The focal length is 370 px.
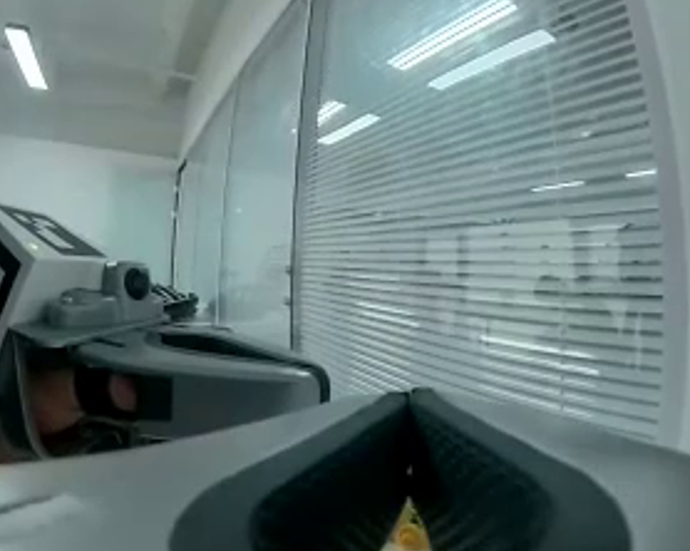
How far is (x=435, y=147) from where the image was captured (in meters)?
0.746

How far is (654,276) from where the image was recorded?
0.394 m

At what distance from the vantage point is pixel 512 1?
21.41 inches

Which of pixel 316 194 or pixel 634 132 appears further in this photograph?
pixel 316 194

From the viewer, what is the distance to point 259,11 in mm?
2019

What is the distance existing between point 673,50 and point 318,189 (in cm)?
103.3

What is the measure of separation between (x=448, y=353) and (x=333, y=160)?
0.696 meters

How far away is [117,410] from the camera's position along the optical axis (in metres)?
0.155

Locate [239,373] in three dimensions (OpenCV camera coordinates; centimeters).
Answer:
(-4.4, 4.1, 15.9)

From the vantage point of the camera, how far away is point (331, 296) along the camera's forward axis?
1.148 metres

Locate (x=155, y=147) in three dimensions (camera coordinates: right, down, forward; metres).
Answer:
(-2.891, -1.798, 5.247)

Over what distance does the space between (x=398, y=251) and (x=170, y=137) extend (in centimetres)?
559.8

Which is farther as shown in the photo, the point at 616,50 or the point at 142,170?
the point at 142,170

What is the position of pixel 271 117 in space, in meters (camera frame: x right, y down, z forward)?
(-0.361, -0.724, 1.669)

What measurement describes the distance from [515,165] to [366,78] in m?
0.605

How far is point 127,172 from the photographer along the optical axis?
512.6 centimetres

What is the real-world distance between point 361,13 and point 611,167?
3.136 ft

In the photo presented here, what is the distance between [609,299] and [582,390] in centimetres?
14.7

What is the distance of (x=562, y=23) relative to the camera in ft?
1.529

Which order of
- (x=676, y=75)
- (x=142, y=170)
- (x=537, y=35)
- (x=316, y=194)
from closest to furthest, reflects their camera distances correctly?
(x=676, y=75) < (x=537, y=35) < (x=316, y=194) < (x=142, y=170)

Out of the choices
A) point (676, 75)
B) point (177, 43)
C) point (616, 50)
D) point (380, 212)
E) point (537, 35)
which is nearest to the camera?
point (676, 75)

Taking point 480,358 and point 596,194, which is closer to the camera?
point 596,194

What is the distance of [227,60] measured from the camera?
8.851 feet
